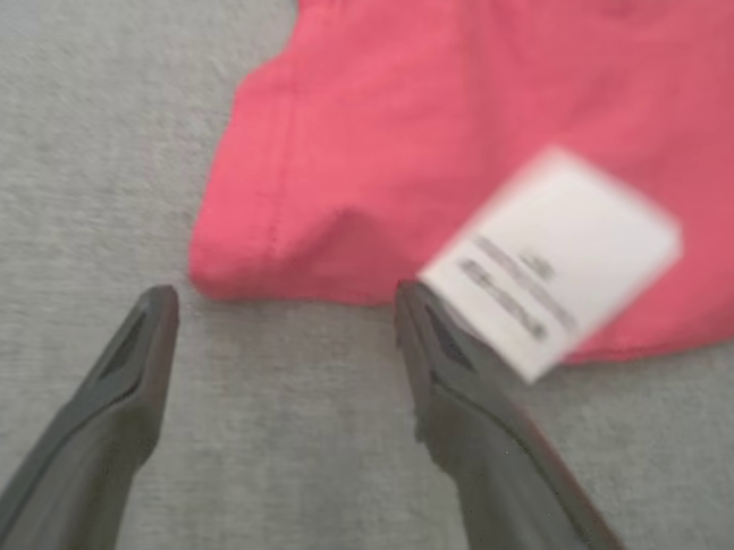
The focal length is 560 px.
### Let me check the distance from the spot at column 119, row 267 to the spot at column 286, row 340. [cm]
Straight-line distance, the spot at column 119, row 267 to the spot at column 286, row 340: 4.4 cm.

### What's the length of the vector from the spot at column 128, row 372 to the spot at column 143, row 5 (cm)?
The distance separating the spot at column 128, row 372 and the spot at column 143, row 5 is roughly 14.3 cm.

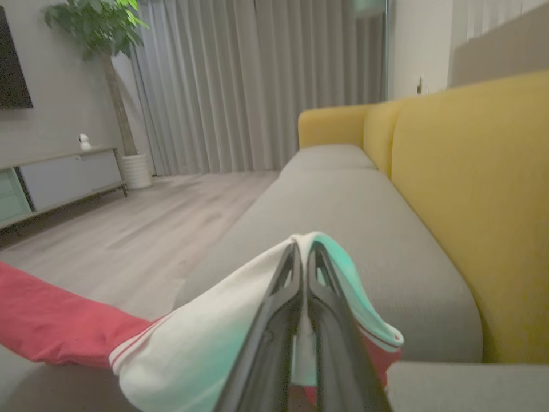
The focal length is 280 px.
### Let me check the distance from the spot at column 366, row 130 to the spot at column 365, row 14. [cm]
Straight-line distance, the spot at column 366, row 130 to the spot at column 365, row 14: 126.0 cm.

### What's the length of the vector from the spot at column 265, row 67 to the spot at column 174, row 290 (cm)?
The distance separating the spot at column 265, row 67 and the spot at column 174, row 290 is roughly 297.5 cm.

